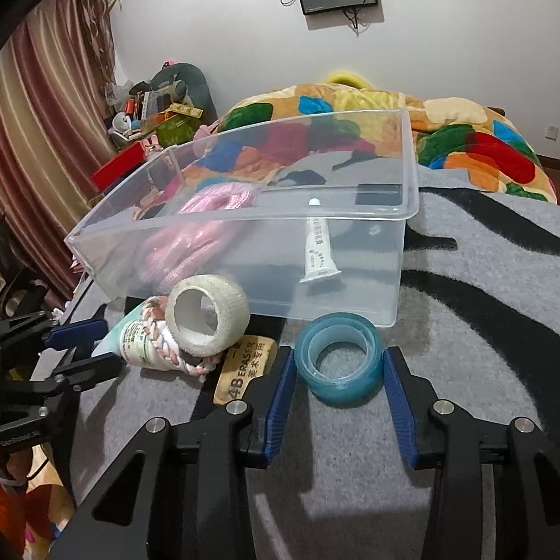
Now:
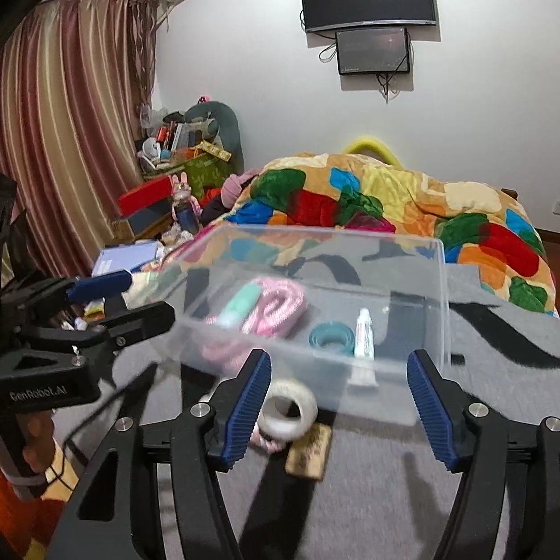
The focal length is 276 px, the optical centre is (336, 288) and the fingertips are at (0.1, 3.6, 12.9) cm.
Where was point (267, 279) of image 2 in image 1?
[211, 187]
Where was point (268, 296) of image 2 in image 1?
[211, 203]
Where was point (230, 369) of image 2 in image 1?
[166, 286]
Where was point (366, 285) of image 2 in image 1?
[331, 183]
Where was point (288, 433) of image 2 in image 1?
[206, 345]
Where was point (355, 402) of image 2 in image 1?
[311, 305]
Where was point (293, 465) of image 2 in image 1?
[222, 394]
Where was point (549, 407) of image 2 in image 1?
out of view
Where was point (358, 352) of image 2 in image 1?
[311, 240]
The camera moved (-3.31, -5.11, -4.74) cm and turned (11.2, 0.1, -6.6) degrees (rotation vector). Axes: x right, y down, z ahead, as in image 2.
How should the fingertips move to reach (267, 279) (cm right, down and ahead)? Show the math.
Same point in image 1: (211, 187)
Lens distortion: too large to triangulate
Estimated depth ≈ 28.9 cm
Right of the camera ≈ -7.4 cm
Down from the camera ≈ -0.9 cm
Offset = (right, down, depth) - fingertips = (-7.4, -0.9, 28.9) - (0.1, 3.6, 12.9) = (-7.5, -4.5, 16.0) cm
Between the fingers? no
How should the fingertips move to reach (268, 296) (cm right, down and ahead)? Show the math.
Same point in image 1: (211, 203)
Lens distortion: too large to triangulate
Estimated depth ≈ 27.3 cm
Right of the camera = (x - centre x) * depth / focal length = (268 - 336) * 27.3 / 276 = -6.7 cm
Down from the camera = (y - centre y) * depth / focal length = (296 - 288) * 27.3 / 276 = 0.8 cm
Offset = (right, down, depth) - fingertips = (-6.7, 0.8, 27.3) - (0.1, 3.6, 12.9) = (-6.8, -2.8, 14.4) cm
Between the fingers? no
